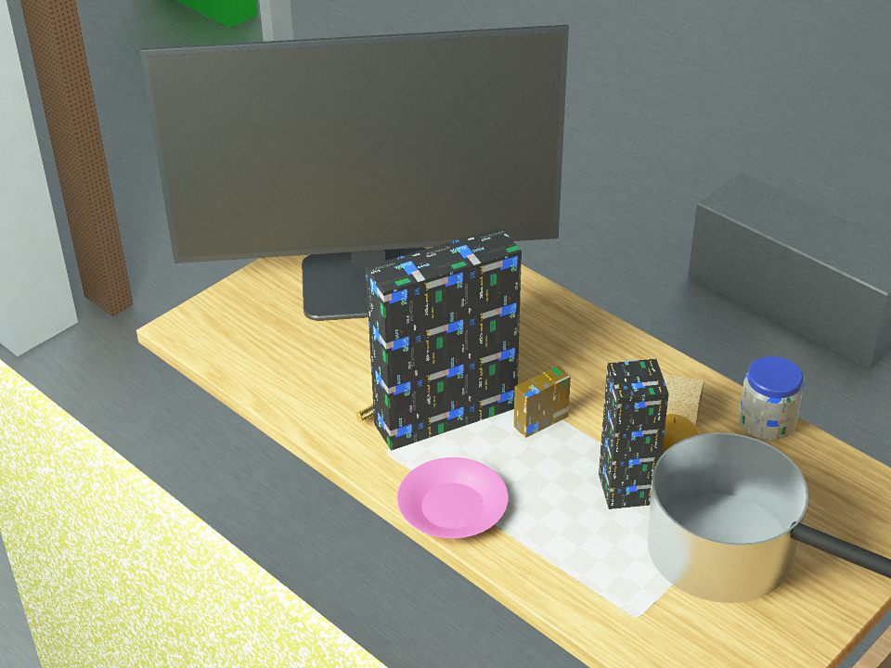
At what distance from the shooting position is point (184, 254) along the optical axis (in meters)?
2.33

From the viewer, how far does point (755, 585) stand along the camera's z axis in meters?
1.89

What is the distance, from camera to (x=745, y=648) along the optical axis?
1848mm

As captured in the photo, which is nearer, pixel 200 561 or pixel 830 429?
pixel 200 561

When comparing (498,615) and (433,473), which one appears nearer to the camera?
(433,473)

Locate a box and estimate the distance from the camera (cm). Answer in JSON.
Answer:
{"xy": [444, 336], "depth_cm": 202.7}

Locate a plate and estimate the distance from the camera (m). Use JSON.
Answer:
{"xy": [452, 497], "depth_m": 2.042}

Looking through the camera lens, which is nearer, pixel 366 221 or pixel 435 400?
pixel 435 400

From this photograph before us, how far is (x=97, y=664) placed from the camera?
2.31 metres

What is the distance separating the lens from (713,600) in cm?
190.2

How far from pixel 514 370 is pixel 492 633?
997 millimetres

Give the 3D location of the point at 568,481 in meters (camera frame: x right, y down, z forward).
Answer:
(0.173, 0.207, 2.070)

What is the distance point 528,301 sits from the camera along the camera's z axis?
238.0 centimetres

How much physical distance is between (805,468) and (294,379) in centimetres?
76.5

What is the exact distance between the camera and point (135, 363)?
360.4 centimetres

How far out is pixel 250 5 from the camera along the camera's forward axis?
490.0 cm

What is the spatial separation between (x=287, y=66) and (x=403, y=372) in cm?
48.4

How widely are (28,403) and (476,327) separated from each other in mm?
611

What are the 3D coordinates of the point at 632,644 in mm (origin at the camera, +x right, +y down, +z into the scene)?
(236, 391, 1854)
